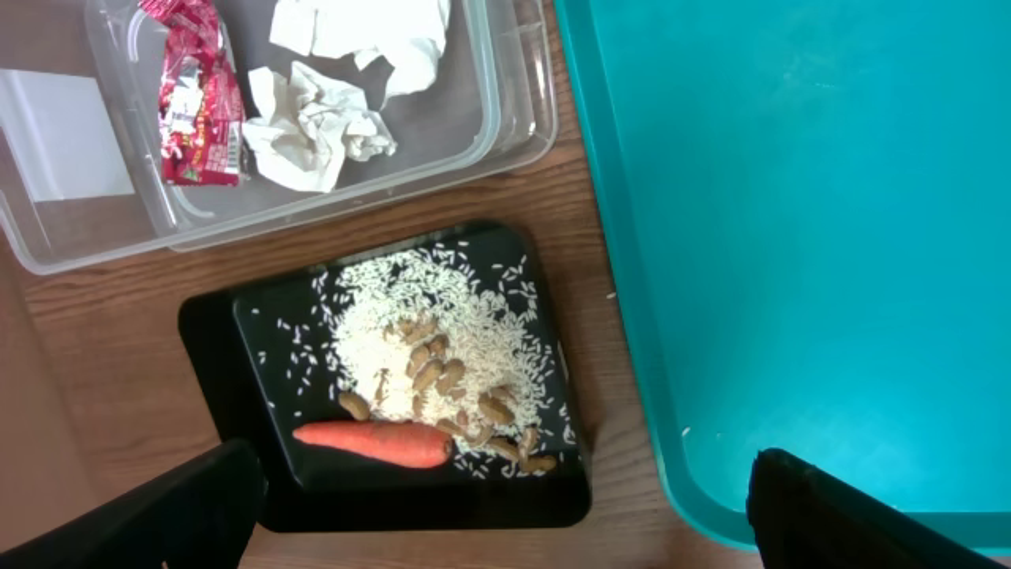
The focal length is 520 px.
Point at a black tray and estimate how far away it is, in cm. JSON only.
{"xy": [338, 490], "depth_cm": 40.3}
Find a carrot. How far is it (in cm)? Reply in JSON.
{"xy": [413, 444], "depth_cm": 34.5}
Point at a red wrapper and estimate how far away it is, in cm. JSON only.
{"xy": [201, 116], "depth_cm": 33.0}
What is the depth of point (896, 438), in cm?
26.6
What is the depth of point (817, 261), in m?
0.258
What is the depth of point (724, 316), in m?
0.280
